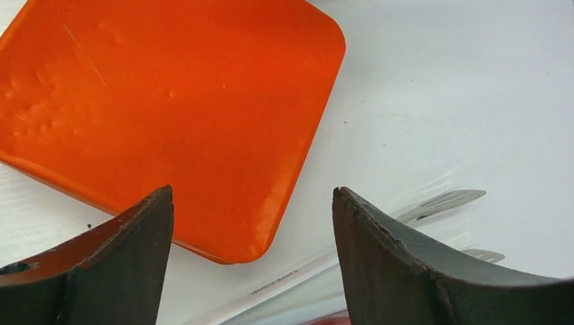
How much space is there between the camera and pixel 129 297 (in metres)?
0.095

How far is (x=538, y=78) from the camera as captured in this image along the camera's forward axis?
18.61 inches

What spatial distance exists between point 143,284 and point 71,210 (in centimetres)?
18.1

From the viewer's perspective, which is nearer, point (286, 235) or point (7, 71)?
point (7, 71)

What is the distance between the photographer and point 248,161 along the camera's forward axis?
24.2cm

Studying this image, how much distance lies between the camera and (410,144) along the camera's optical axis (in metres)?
0.382

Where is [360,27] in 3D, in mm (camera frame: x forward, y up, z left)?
(371, 127, -68)

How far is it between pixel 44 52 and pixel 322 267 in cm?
25.2

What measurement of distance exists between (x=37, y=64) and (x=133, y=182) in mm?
80

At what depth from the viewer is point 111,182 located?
203 mm

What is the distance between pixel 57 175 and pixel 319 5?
26.4 centimetres

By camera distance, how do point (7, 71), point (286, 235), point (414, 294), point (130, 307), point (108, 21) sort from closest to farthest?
point (414, 294)
point (130, 307)
point (7, 71)
point (108, 21)
point (286, 235)

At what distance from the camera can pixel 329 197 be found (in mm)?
339

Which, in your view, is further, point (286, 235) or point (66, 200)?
point (286, 235)

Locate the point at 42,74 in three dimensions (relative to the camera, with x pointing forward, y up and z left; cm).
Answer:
(19.5, 4.6, 12.9)

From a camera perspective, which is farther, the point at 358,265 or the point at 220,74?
the point at 220,74

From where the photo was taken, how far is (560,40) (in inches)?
19.66

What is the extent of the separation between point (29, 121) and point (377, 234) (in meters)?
0.181

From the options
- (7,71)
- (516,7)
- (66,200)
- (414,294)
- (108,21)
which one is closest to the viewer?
(414,294)

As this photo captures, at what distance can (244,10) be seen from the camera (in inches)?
10.05

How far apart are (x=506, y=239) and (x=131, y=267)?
423mm

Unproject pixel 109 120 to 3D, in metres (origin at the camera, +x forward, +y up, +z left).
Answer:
(0.209, 0.023, 0.098)

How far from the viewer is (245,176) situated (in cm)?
23.9
